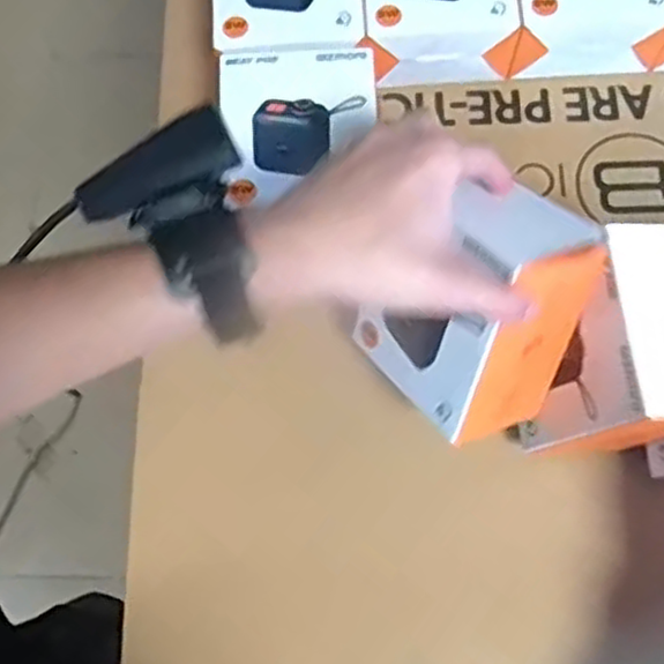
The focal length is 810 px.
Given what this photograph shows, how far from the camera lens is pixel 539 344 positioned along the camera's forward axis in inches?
16.07

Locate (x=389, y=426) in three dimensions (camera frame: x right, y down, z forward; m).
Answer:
(0.034, 0.056, 0.487)

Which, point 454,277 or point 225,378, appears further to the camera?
point 225,378

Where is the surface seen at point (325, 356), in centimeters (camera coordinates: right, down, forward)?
(-0.4, 1.5, 49.0)

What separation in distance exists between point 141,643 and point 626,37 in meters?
0.474

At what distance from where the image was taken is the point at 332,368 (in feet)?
1.607

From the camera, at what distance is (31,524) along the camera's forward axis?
3.978 feet

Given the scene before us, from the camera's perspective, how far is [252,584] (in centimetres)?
47.9

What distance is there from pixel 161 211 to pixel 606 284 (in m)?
0.217

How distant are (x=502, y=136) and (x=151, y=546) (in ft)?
1.141

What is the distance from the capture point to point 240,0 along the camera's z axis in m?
0.514

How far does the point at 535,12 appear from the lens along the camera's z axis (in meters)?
0.507

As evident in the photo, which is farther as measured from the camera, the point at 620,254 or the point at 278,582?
the point at 278,582

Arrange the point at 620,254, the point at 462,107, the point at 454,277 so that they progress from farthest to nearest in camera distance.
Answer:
the point at 462,107 → the point at 620,254 → the point at 454,277

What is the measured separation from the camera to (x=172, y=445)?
0.489m

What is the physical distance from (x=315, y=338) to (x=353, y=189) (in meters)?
0.164

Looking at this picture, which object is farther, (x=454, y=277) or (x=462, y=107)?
(x=462, y=107)

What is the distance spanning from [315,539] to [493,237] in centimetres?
20.8

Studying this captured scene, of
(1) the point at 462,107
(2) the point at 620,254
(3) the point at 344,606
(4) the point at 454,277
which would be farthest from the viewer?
(1) the point at 462,107

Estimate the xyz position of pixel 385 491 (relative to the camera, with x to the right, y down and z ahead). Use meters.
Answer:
(0.031, 0.094, 0.485)

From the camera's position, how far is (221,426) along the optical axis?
0.489 meters

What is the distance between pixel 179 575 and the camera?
1.571ft

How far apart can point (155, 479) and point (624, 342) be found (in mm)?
277
